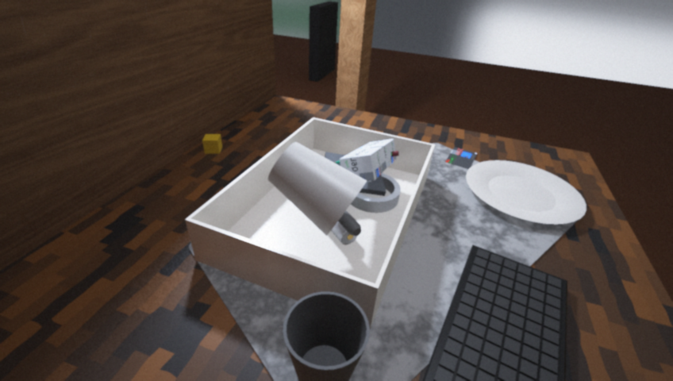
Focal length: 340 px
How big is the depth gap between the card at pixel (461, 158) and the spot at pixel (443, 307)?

13.2in farther.

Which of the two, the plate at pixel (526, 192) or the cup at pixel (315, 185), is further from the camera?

That would be the plate.

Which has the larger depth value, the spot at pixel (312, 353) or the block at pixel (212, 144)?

The block at pixel (212, 144) lies farther out.

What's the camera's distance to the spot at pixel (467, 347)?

Approximately 15.1in.

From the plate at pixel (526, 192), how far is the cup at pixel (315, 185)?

My estimate is 18.5in.

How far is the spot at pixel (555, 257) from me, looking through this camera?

That's 21.1in.

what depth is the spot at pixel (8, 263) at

The depth is 18.2in.

